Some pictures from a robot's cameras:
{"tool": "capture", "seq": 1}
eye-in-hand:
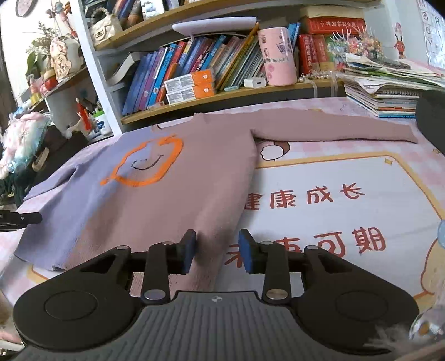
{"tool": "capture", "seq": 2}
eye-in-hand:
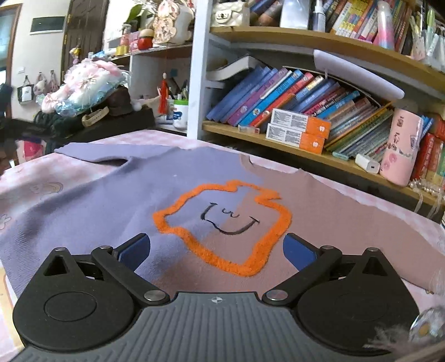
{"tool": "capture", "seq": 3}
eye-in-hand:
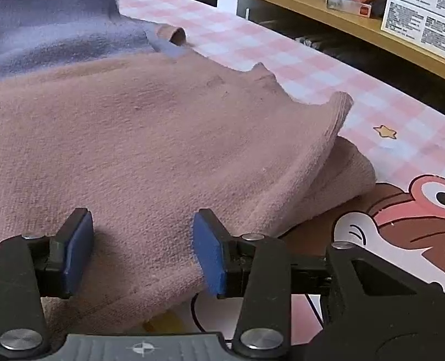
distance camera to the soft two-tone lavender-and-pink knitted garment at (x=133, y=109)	8.3 in
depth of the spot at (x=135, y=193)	6.6 in
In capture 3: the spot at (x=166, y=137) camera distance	7.8 in
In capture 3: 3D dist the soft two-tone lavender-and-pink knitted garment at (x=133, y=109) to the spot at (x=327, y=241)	4.8 in
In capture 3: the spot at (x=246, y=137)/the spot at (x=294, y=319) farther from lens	the spot at (x=246, y=137)
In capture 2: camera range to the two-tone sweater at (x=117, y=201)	9.7 in
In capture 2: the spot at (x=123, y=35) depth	27.8 in
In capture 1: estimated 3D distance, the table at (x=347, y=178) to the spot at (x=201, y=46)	21.7 in
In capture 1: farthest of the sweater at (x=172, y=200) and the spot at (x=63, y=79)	the spot at (x=63, y=79)
